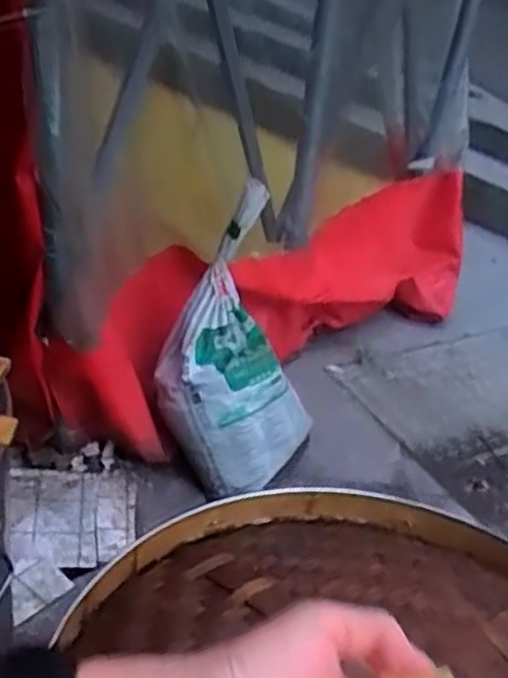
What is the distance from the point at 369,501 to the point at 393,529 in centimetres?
3.6

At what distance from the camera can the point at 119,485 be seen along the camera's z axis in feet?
5.953

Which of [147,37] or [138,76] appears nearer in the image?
[147,37]

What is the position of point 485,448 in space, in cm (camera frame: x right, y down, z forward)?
(65.7, 31.3, 225.2)

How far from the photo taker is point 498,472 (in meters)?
2.153

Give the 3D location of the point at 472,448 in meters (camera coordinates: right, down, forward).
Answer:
(0.618, 0.313, 2.248)

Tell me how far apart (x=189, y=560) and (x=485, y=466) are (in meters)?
1.684

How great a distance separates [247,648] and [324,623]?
3.5 centimetres

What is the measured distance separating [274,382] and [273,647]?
1515 mm

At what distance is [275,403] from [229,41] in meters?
0.978

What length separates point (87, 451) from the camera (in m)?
1.872

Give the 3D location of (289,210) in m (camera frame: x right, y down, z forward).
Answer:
(0.094, -0.343, 2.242)

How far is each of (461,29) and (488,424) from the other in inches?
48.40

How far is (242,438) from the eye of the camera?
1815 mm

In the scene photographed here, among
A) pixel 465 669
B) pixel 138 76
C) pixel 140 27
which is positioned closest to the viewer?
pixel 465 669

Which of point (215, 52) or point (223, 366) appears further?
point (215, 52)

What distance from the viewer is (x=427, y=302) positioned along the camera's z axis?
109.19 inches

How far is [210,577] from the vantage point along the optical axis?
621mm

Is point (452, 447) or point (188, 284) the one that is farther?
point (452, 447)

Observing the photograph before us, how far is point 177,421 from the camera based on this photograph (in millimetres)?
1809

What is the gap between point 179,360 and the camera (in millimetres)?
1817

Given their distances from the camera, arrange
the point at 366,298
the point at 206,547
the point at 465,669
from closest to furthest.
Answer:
the point at 465,669, the point at 206,547, the point at 366,298

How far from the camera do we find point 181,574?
2.067ft
